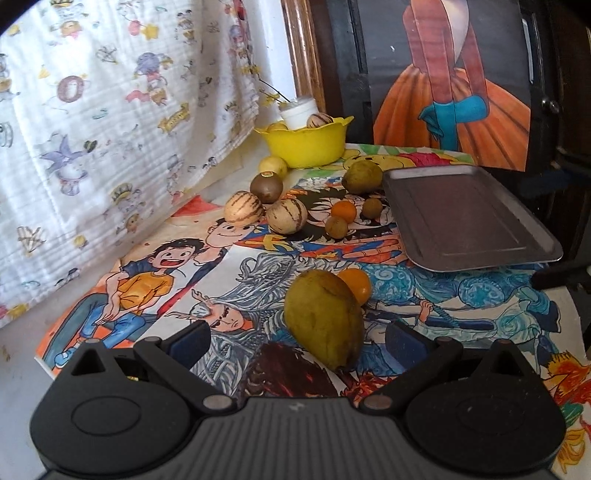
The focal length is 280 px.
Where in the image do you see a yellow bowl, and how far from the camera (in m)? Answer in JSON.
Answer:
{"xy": [306, 146], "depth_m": 0.521}

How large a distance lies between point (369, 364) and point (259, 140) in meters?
0.593

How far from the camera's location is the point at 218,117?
0.450 meters

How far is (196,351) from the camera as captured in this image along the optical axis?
0.356ft

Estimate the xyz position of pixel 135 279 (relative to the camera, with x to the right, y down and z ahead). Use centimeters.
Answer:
(-20.0, 2.9, 29.6)

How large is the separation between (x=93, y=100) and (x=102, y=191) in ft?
0.358

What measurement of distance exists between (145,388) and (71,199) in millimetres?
269

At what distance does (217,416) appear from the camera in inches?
2.18

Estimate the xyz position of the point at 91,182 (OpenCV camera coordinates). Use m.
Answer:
(-0.228, -0.082, 0.231)

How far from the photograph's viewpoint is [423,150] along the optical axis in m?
0.604

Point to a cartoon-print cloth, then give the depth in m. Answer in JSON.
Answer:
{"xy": [92, 110], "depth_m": 0.209}

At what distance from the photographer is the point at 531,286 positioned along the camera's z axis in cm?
18.8

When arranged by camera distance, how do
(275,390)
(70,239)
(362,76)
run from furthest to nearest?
(362,76), (70,239), (275,390)

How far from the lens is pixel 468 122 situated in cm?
70.3

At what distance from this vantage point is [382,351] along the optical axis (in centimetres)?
18.3

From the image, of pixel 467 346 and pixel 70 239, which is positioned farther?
pixel 70 239

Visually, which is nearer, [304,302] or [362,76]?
[304,302]

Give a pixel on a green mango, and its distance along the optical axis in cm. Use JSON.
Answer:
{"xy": [324, 319], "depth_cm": 16.4}

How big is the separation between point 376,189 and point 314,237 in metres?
0.175

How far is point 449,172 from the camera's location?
0.434 meters
